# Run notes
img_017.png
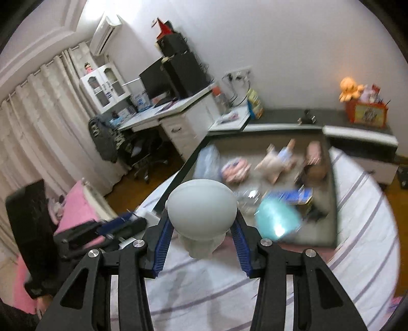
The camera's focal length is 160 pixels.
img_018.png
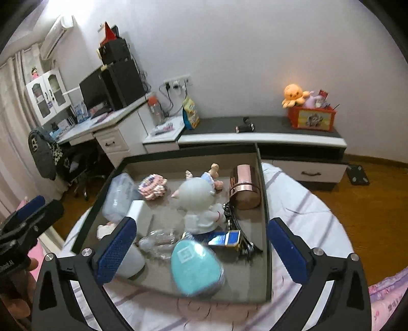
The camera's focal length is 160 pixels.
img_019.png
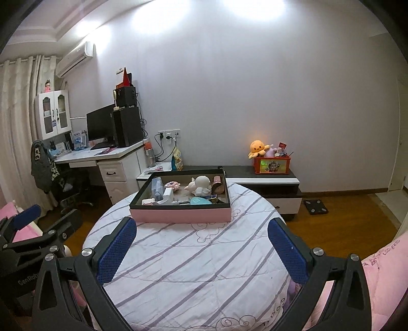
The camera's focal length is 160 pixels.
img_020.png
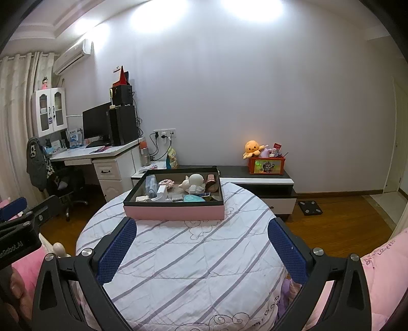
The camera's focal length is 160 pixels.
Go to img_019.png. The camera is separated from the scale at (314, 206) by 137 cm.
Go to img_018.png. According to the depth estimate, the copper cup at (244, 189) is 20 cm from the camera.
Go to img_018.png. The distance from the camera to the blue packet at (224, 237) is 17 cm.
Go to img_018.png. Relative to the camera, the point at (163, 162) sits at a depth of 31 cm.
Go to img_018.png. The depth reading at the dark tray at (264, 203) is 17 cm.
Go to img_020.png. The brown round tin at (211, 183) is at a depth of 52 cm.
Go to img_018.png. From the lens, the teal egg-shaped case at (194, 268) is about 14 cm away.
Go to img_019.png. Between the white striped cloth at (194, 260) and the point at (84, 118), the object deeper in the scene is the point at (84, 118).
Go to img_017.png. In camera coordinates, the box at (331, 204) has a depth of 16 cm.
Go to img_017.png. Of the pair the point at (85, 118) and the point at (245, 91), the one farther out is the point at (85, 118).
